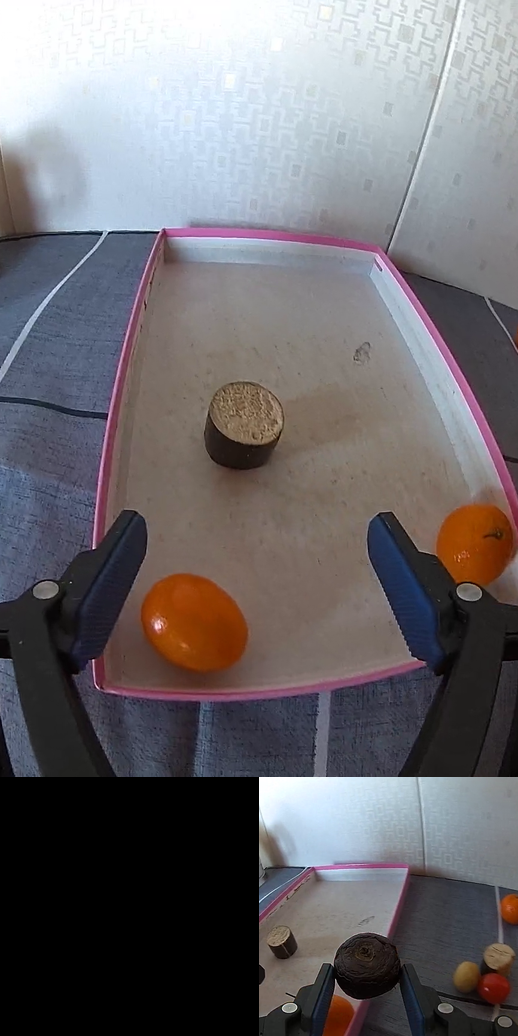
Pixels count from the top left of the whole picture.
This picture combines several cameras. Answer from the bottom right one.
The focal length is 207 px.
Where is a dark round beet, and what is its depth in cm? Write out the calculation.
Location: (367, 965)
Edge pixels: (335, 976), (398, 954)
Span in the image = √((398 − 335)² + (976 − 954)²) = 67 px
Real span ≈ 3.8 cm
Distance from the camera = focal length × real span / span in the image = 207 × 3.8 / 67 = 11.7 cm
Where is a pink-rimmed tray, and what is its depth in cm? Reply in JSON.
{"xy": [398, 908], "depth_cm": 24.3}
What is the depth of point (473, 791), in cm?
21.7
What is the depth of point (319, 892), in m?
0.352
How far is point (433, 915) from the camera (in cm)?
25.3
